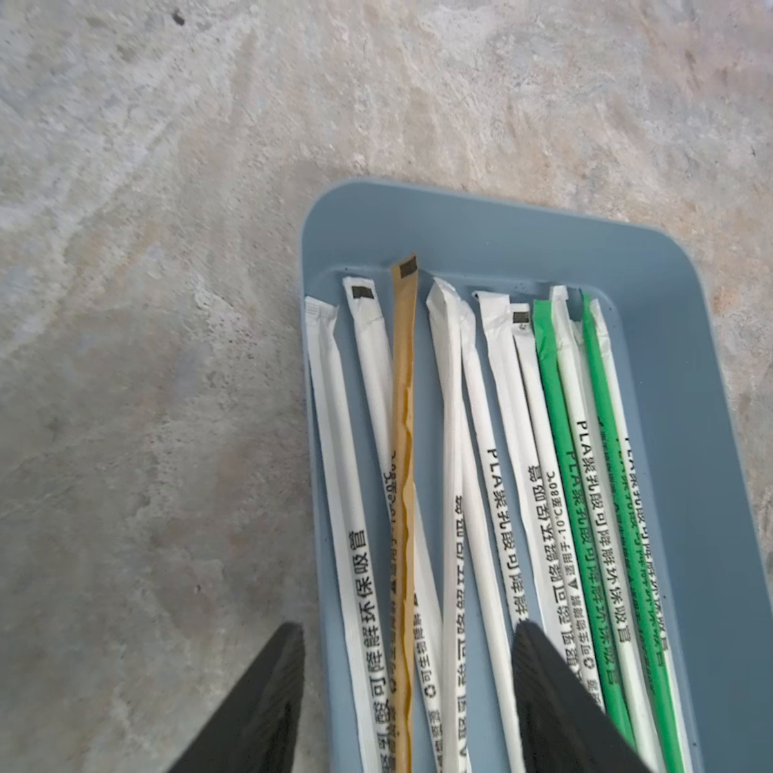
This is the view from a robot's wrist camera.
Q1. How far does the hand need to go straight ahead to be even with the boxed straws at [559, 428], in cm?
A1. approx. 10.0 cm

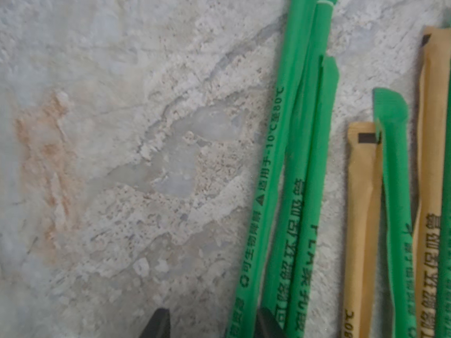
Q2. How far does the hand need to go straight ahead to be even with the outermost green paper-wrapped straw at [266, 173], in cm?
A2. approx. 2.8 cm

